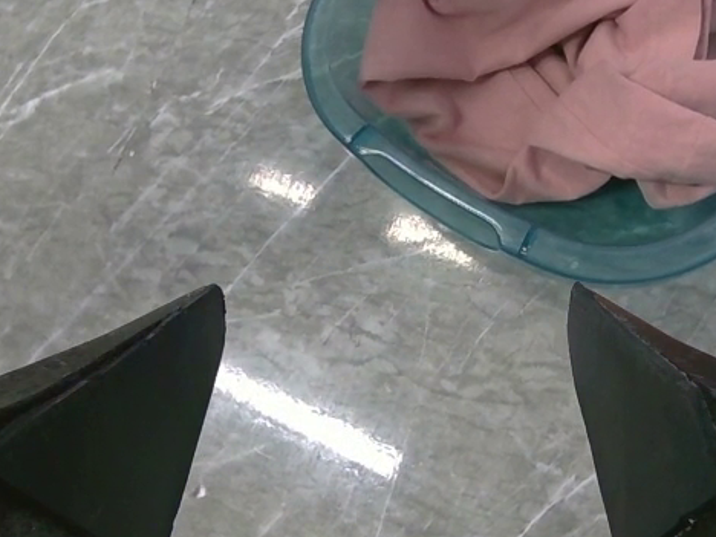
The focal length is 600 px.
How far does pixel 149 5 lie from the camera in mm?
481

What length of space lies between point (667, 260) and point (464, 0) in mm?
187

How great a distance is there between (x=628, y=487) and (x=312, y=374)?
28.1cm

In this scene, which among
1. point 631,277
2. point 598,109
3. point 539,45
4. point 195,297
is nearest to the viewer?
point 195,297

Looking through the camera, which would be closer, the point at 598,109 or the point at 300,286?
the point at 598,109

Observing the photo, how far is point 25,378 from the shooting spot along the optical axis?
96mm

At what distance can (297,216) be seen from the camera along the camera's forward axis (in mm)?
398

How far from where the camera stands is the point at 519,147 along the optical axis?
34.2 cm

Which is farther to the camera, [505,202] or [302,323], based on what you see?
[302,323]

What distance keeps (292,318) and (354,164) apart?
106 millimetres

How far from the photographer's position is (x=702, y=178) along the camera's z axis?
9.79 inches

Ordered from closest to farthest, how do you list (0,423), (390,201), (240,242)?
(0,423) < (390,201) < (240,242)

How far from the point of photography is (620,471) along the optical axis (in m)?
0.11

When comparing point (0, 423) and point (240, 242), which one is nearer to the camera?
point (0, 423)

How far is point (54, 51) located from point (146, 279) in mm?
229

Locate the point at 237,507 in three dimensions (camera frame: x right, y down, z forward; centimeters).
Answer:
(-7.1, 14.3, 38.0)

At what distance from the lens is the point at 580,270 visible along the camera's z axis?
24.9 centimetres

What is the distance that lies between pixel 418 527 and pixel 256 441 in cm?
11.1

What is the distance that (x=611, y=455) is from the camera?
11.4 centimetres

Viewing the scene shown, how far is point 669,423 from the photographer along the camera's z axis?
0.285ft

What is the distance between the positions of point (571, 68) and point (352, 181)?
0.15 m

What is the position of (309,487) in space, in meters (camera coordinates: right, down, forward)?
(-0.027, 0.127, 0.364)

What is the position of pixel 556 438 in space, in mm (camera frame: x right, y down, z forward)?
(105, 90, 317)
